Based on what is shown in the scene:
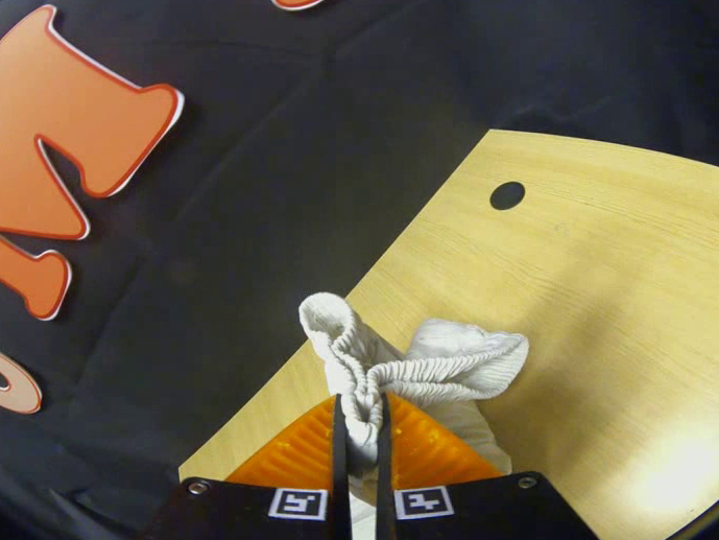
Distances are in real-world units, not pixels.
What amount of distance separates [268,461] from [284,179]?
14.00 inches

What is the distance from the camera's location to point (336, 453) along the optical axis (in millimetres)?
93

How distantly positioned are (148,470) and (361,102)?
96.7cm

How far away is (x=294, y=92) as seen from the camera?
0.330m

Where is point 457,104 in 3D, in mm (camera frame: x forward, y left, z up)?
(452, -156, 293)

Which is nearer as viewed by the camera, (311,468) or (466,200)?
(311,468)

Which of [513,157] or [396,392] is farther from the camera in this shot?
[513,157]

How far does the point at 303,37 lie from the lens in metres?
0.290

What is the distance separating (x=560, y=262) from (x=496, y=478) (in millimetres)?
300

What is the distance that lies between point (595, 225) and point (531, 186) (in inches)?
4.85

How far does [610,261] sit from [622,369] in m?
0.124

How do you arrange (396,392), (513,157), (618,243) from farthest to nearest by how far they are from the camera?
(513,157)
(618,243)
(396,392)

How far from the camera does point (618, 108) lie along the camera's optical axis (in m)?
0.420

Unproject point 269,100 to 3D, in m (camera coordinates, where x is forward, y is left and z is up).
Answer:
(0.321, 0.101, 0.214)

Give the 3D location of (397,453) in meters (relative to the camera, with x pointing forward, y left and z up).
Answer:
(0.093, -0.012, -0.068)

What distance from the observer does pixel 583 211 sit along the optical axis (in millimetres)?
316

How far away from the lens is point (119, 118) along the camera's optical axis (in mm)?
235

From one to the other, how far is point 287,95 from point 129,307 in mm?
353

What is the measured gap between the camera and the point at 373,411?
125 millimetres

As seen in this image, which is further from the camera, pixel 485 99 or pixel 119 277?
pixel 485 99

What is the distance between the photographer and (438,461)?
0.087 metres

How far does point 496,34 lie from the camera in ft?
1.331

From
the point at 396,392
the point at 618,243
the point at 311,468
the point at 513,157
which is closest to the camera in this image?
the point at 311,468
